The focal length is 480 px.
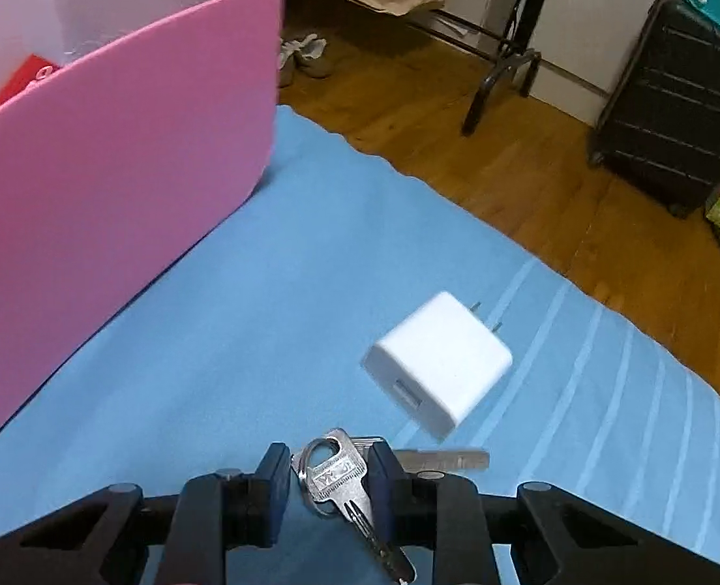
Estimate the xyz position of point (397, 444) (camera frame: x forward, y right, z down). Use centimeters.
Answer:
(17.1, 1.4, 5.5)

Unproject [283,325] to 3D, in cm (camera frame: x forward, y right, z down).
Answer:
(19.7, -3.1, 1.3)

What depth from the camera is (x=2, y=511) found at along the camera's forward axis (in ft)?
0.42

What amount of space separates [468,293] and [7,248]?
19.1 centimetres

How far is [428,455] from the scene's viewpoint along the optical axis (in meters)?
0.17

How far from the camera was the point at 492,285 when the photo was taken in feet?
0.77

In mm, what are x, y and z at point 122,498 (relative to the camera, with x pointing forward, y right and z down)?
(76, -44, 38)

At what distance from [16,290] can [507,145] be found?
1.19m

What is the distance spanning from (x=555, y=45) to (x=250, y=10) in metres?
1.39

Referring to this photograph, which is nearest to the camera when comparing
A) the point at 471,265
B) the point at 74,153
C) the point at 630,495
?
the point at 74,153

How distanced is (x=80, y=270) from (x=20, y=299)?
2.7 cm

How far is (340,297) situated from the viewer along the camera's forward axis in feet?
0.69

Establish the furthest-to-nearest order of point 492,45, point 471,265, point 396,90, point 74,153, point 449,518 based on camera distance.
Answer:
point 492,45, point 396,90, point 471,265, point 74,153, point 449,518

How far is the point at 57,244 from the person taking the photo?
138mm

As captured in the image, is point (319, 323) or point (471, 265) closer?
point (319, 323)

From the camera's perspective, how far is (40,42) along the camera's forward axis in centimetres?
25.0

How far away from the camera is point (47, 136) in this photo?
11.3 centimetres

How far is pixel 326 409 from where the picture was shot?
0.18m

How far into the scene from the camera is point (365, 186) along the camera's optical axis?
0.27 m

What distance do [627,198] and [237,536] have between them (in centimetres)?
132.3

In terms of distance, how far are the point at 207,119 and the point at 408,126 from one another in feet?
3.32

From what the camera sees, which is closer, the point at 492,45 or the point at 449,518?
the point at 449,518

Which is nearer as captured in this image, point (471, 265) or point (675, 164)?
point (471, 265)
